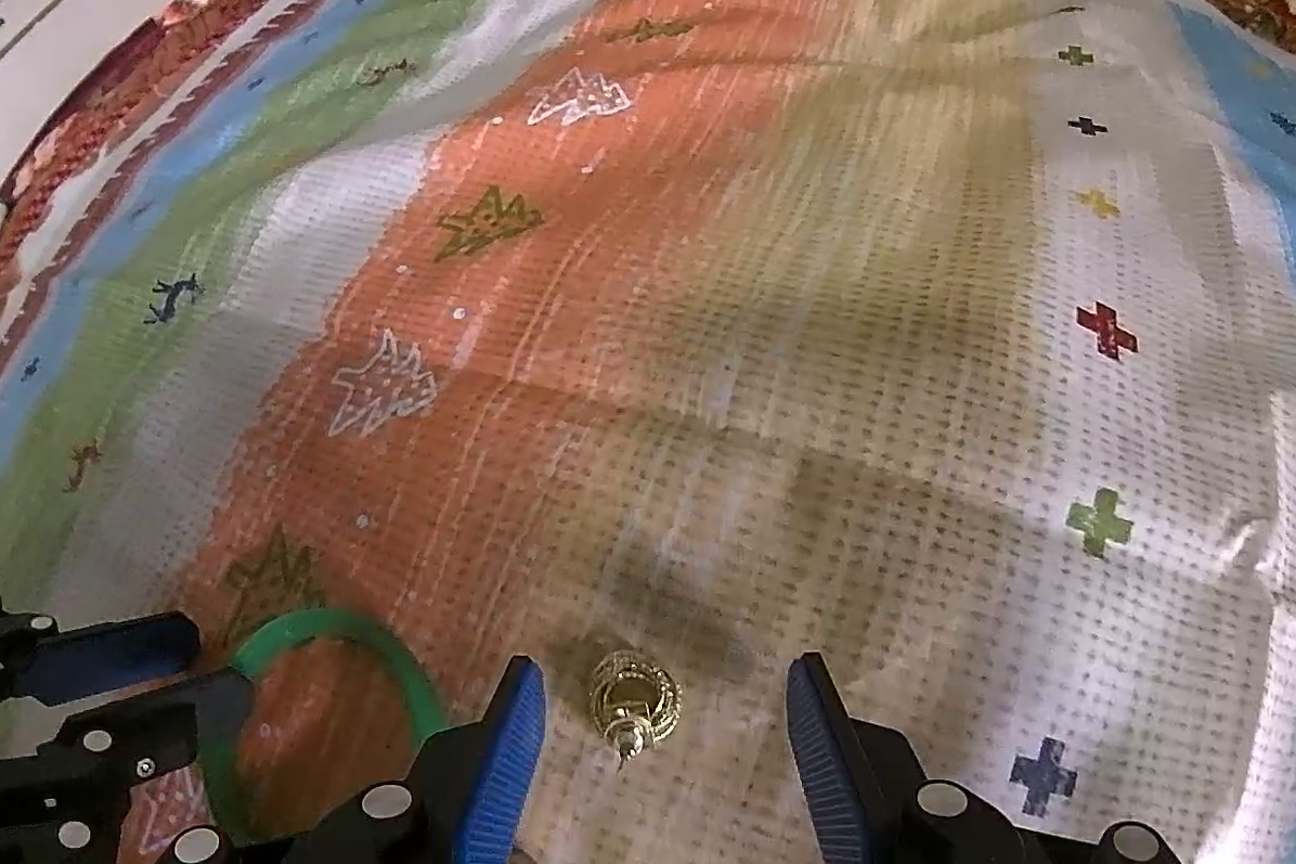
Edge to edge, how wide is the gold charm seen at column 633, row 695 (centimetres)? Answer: approximately 1.9 centimetres
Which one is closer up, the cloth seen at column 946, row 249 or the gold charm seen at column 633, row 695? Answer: the gold charm
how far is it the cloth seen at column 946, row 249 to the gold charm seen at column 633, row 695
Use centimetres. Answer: approximately 14.3 centimetres
